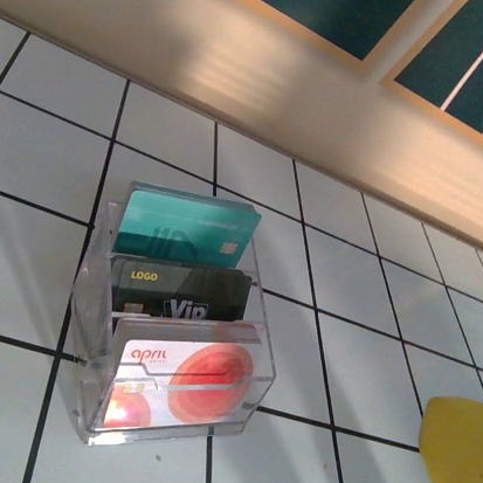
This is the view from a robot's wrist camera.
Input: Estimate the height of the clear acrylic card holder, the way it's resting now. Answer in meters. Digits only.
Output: 0.055
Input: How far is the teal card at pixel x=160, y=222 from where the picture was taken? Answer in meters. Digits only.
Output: 0.268
